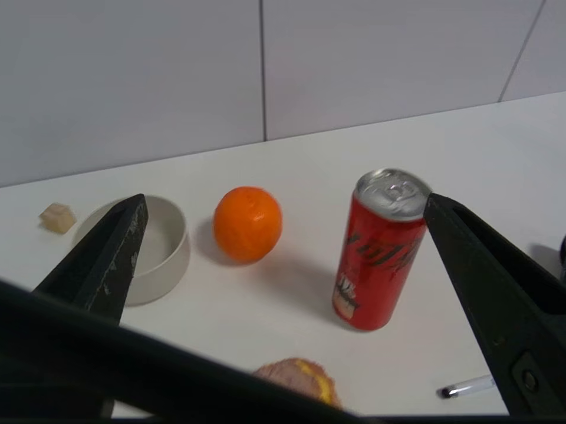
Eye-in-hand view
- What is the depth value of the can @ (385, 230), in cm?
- Close to 24.9 centimetres.
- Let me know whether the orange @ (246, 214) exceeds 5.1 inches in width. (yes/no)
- No.
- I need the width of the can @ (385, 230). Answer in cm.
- roughly 4.9 centimetres
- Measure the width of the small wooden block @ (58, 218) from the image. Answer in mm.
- It's about 36 millimetres across.
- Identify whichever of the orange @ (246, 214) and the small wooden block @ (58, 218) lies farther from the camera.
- The small wooden block.
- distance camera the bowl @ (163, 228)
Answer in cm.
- Approximately 41.9 centimetres.
